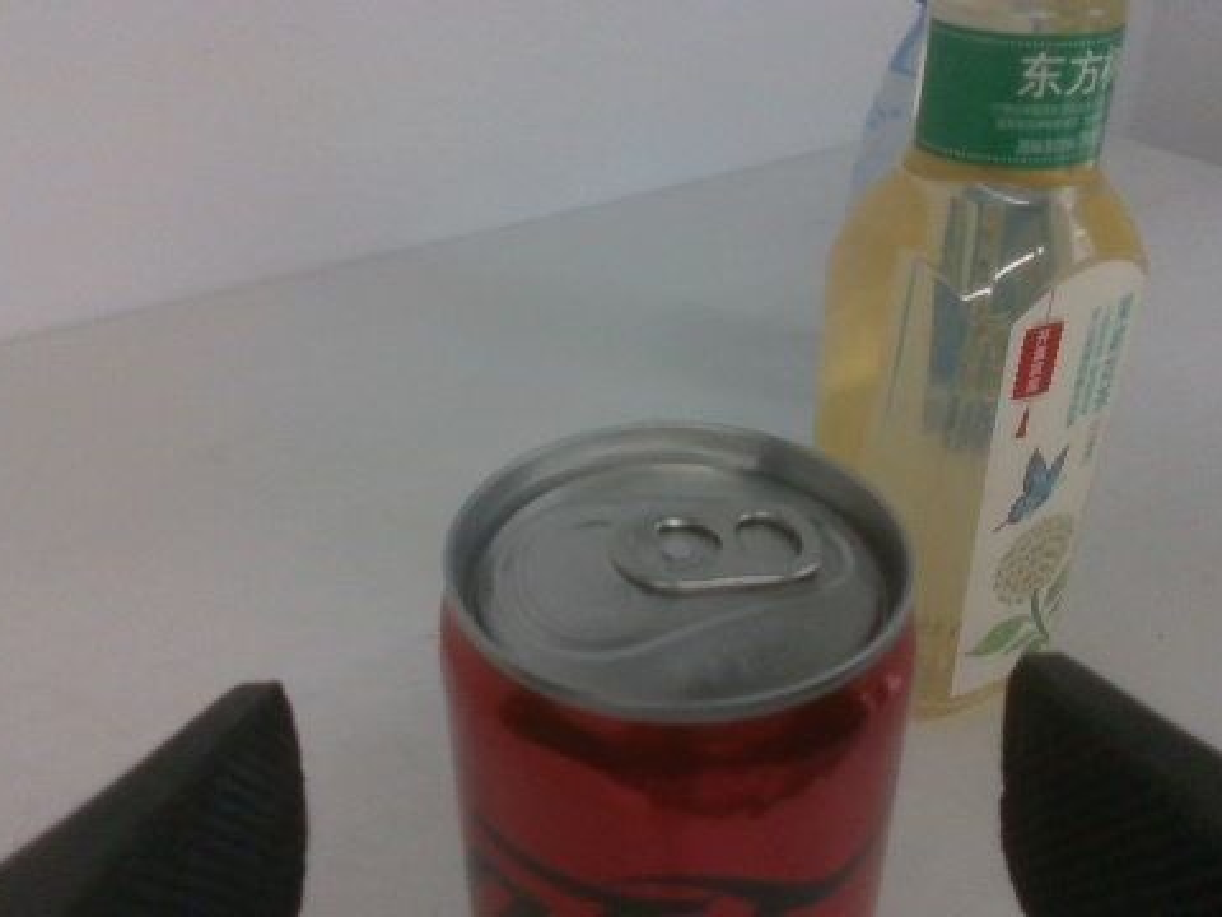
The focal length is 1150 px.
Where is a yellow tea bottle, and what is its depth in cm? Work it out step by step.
Position in the image: (986, 258)
Edge pixels: (827, 313), (1114, 379)
Apparent size = sqrt((1114 - 827)^2 + (379 - 313)^2) = 294 px
Real size: about 6.9 cm
Distance from the camera = focal length * real size / apparent size = 1150 * 6.9 / 294 = 27.0 cm
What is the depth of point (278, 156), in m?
0.544
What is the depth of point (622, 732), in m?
0.182
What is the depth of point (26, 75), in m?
0.474
